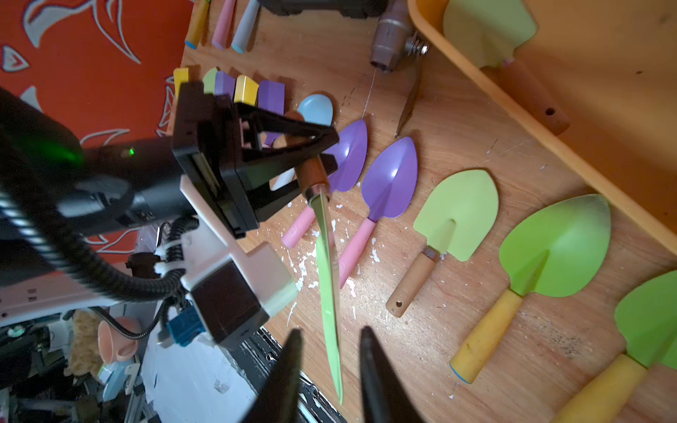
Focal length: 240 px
the spot at (128, 34) z-depth (m) = 0.550
camera depth of the yellow-orange storage box @ (603, 147) (m) = 0.220
depth at the spot at (202, 190) (m) = 0.154
distance from camera to the spot at (495, 196) (m) = 0.261
the spot at (483, 113) compared to the spot at (249, 258), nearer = spot at (249, 258)
range to the spot at (592, 275) (m) = 0.222
est. distance the spot at (495, 196) to the yellow-orange storage box @ (603, 147) (m) = 0.093
